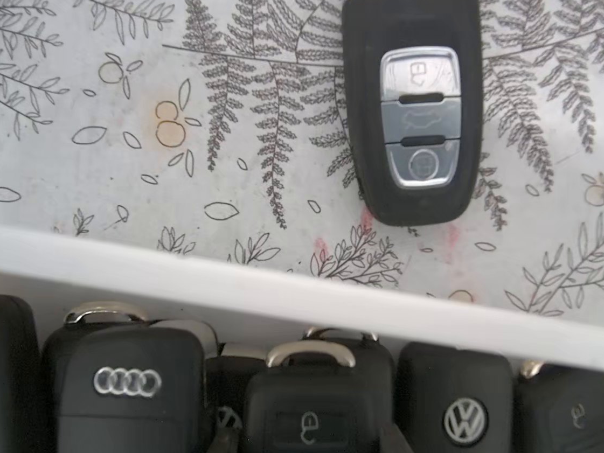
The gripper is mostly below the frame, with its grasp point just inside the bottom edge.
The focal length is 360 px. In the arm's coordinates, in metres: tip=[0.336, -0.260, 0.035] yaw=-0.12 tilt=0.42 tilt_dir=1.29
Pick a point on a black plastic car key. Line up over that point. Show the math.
Black plastic car key: pixel (310, 447)
Going straight down, the gripper lands at: (302, 441)
Error right in the image ≈ 0.000 m
Error up in the image ≈ 0.008 m
Image right, in the arm's axes = (cos(yaw), sin(yaw)) = (cos(-0.12), sin(-0.12)) = (0.993, -0.120)
Image up, in the arm's axes = (-sin(yaw), cos(yaw)) = (0.120, 0.993)
Move = error right * image right + error up * image up = 0.000 * (0.993, -0.120) + 0.008 * (0.120, 0.993) = (0.001, 0.008) m
Target = tip + move = (0.336, -0.260) + (0.001, 0.008) = (0.337, -0.252) m
Distance to move = sqrt(0.001^2 + 0.008^2) = 0.008 m
Lined up already (within 0.02 m)? 0.008 < 0.02, so yes
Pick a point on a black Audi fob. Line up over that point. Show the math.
Black Audi fob: pixel (417, 101)
Going straight down, the gripper lands at: (302, 441)
Error right in the image ≈ 0.033 m
Error up in the image ≈ 0.085 m
Image right, in the arm's axes = (cos(yaw), sin(yaw)) = (cos(-0.12), sin(-0.12)) = (0.993, -0.120)
Image up, in the arm's axes = (-sin(yaw), cos(yaw)) = (0.120, 0.993)
Move = error right * image right + error up * image up = 0.033 * (0.993, -0.120) + 0.085 * (0.120, 0.993) = (0.043, 0.080) m
Target = tip + move = (0.336, -0.260) + (0.043, 0.080) = (0.379, -0.180) m
Distance to move = sqrt(0.043^2 + 0.080^2) = 0.091 m
Lined up already (within 0.02 m)? 0.091 >= 0.02, so no
